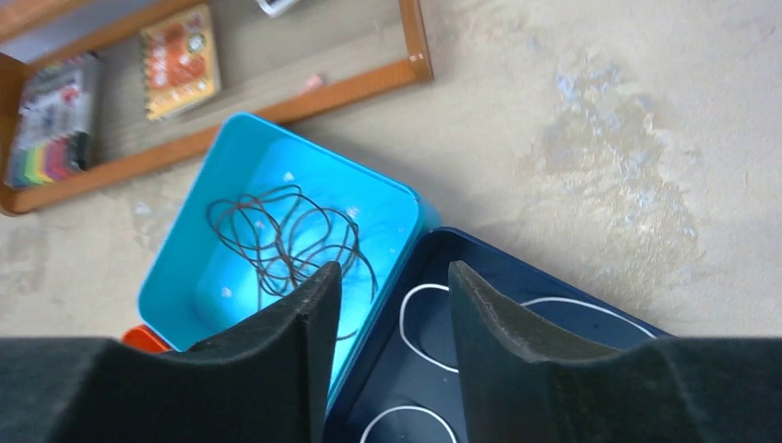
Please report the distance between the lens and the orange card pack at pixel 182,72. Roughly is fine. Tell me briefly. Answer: About 38 cm from the camera.
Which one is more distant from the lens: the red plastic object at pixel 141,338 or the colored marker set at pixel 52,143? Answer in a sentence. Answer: The colored marker set is deeper.
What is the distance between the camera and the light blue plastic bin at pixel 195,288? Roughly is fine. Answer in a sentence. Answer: The light blue plastic bin at pixel 195,288 sits about 37 cm away.
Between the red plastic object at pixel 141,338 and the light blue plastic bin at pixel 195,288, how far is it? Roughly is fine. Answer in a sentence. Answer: I'd say 7 cm.
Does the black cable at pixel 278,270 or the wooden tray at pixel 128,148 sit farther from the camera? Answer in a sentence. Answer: My answer is the wooden tray.
